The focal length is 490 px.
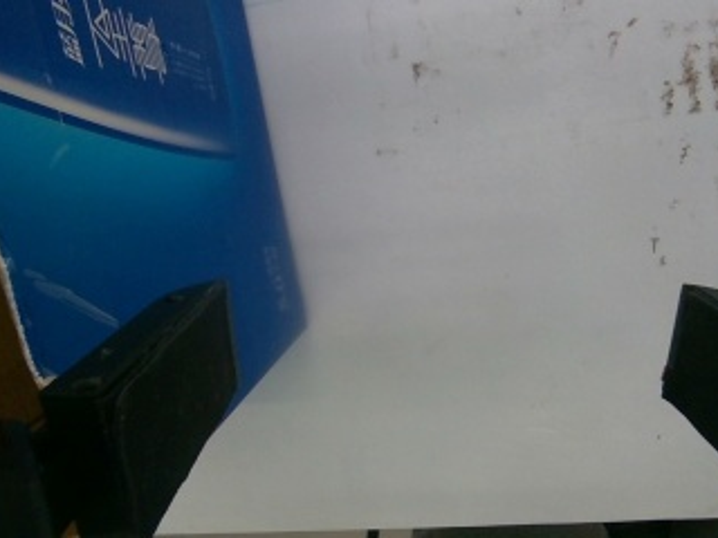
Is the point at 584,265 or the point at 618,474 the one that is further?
the point at 618,474

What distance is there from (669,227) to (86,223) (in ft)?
0.791

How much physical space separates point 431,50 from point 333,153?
68mm

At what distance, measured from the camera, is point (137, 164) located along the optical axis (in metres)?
0.144

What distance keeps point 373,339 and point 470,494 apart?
0.359 feet

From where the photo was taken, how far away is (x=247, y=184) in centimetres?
21.8

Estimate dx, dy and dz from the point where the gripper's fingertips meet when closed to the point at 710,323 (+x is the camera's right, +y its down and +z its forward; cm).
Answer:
(4.2, 0.2, -3.3)

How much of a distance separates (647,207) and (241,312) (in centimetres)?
19.5

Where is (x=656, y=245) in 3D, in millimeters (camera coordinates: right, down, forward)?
(148, -12, 229)

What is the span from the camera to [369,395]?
0.275 metres

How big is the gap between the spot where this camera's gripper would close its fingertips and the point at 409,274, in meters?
0.143

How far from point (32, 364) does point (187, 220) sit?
7.4 cm

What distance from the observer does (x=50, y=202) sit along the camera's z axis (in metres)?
0.112

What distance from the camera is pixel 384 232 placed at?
0.252 metres

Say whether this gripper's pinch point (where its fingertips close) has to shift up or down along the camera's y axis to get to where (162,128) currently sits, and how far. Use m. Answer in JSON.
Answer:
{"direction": "up", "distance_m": 0.052}

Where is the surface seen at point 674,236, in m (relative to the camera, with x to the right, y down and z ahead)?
(0.155, -0.016, 0.227)

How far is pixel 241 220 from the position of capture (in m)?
0.207

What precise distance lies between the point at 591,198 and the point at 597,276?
40mm

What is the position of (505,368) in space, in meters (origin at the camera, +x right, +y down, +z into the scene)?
(0.080, 0.054, 0.257)

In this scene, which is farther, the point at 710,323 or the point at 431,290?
the point at 431,290

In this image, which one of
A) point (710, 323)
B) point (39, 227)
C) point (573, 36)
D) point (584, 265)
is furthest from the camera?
point (584, 265)

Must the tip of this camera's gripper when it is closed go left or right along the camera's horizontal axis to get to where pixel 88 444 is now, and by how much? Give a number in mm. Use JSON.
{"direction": "left", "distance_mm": 52}

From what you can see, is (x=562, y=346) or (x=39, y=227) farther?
(x=562, y=346)

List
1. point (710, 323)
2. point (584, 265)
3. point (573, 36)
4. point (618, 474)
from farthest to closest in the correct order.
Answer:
point (618, 474) → point (584, 265) → point (573, 36) → point (710, 323)

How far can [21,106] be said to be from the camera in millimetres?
107

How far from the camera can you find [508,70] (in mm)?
224

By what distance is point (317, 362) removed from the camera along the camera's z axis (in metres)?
0.275
